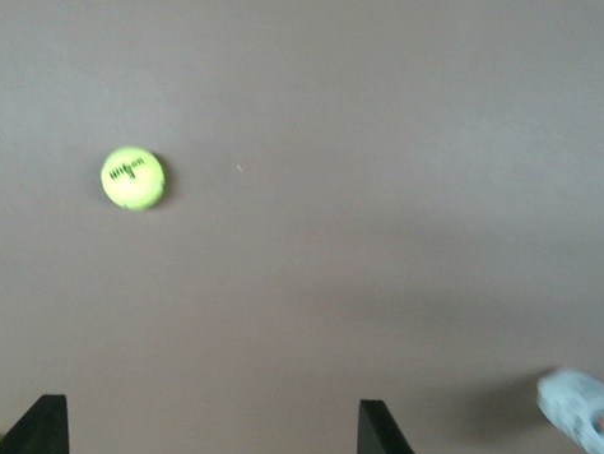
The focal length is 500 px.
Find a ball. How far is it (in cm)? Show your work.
Position in the image: (131, 170)
Endpoints: (109, 155), (155, 201)
Apparent size = sqrt((155 - 109)^2 + (201 - 155)^2) = 65 px
Actual size ≈ 7.1 cm
Distance from the camera = focal length * actual size / apparent size = 500 * 7.1 / 65 = 54.6 cm
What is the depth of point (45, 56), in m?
0.579
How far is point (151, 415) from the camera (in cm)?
64.2
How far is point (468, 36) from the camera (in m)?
0.567
